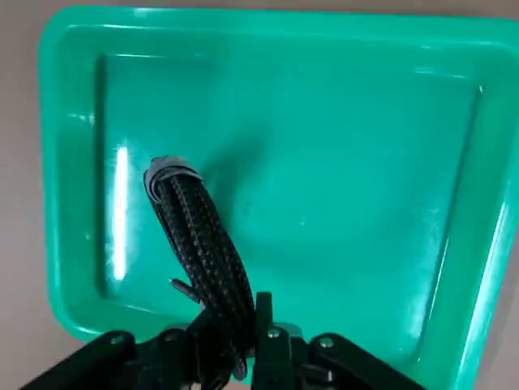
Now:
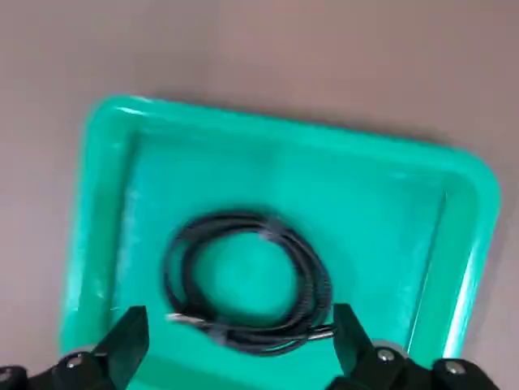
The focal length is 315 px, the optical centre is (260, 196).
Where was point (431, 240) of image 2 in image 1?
[462, 149]
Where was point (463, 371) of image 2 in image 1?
on the gripper
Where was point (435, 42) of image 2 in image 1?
out of view
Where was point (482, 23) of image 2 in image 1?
out of view
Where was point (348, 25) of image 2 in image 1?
out of view
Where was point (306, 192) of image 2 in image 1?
[305, 106]
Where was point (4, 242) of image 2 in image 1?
out of view
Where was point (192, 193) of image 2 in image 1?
[175, 125]
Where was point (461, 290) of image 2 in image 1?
[503, 201]
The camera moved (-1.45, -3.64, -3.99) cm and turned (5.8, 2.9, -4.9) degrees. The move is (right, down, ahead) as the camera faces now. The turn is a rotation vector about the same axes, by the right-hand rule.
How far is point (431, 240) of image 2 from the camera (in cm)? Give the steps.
Match in image 1: (462, 149)
Lens distortion: small
With the camera's turn undone = (462, 149) rotated by (-5.8, -2.9, 4.9) degrees = (441, 198)
Shift in y = 198 - 240 = -42 px
Pixels from centre = 198 - 196 = 2 px
Depth = (focal length × move down - pixels from centre × move ahead) / shift = (315 × (-3.64) - 2 × (-3.99)) / (-42) = (-1146.6 - (-7.98)) / (-42) = -1138.62 / (-42) = 27.1 cm
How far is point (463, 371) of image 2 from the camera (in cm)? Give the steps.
Match in image 1: it moves with the camera, so can't triangulate
Estimated depth ≈ 8.6 cm
